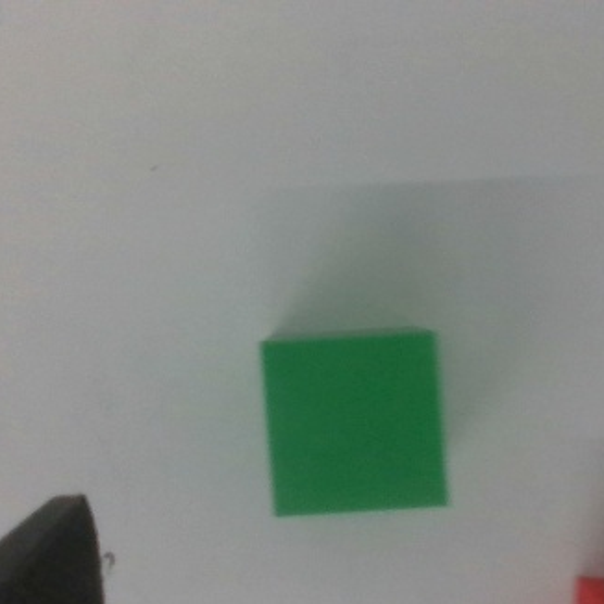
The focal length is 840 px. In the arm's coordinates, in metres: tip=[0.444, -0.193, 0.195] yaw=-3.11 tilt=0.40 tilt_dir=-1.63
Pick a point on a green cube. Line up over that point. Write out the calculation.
Green cube: pixel (351, 382)
Going straight down, the gripper lands at: (345, 445)
Offset right in the picture ≈ 0.003 m
Offset up in the picture ≈ 0.018 m
Picture right, in the arm's axes = (cos(yaw), sin(yaw)) = (cos(-3.11), sin(-3.11)) = (-1.000, -0.032)
Picture up, in the arm's axes = (-sin(yaw), cos(yaw)) = (0.032, -1.000)
Move = offset right · picture right + offset up · picture up = 0.003 · (-1.000, -0.032) + 0.018 · (0.032, -1.000) = (-0.002, -0.018) m
Target = tip + move = (0.444, -0.193) + (-0.002, -0.018) = (0.442, -0.211) m
Length of the move = √((-0.002)² + (-0.018)²) = 0.018 m
Lined up already (within 0.02 m)? 0.018 < 0.02, so yes
